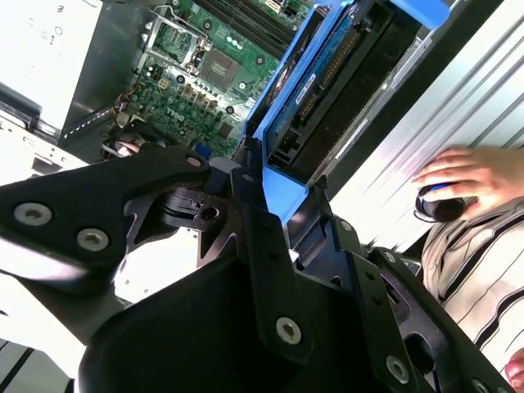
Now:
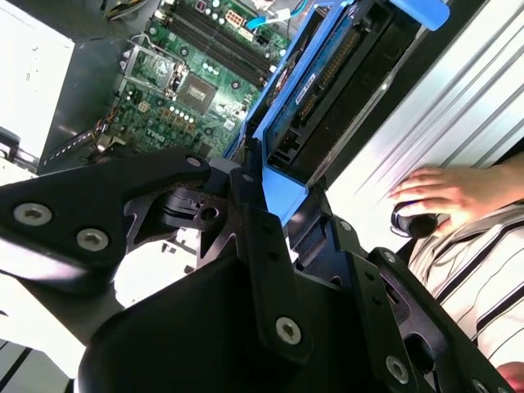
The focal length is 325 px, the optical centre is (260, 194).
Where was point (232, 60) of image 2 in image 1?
[257, 34]
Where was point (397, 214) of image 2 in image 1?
[422, 198]
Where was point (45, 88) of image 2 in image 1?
[69, 53]
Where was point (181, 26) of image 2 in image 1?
out of view
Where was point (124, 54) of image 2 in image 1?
[146, 26]
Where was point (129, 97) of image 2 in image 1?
[149, 73]
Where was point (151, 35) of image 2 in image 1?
[173, 6]
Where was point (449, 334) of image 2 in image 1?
on the gripper
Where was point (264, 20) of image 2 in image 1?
out of view
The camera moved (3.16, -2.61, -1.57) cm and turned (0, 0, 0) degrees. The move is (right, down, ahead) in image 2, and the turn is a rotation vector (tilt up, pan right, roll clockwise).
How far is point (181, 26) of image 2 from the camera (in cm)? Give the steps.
Match in image 1: out of view, so can't triangulate
Depth by eye ≈ 38.9 cm
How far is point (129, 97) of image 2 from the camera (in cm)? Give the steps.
Match in image 1: (149, 73)
Lens distortion: small
With the camera's turn undone = (149, 73) rotated by (0, 0, 0) degrees = (149, 73)
Parallax in y = 73 - 97 = -24 px
Pixels from centre = 73 - 194 = -121 px
Depth = (focal length * move down - pixels from centre * move ahead) / parallax = (325 * (-2.61) - (-121) * (-1.57)) / (-24) = (-848.25 - 189.97) / (-24) = -1038.22 / (-24) = 43.3 cm
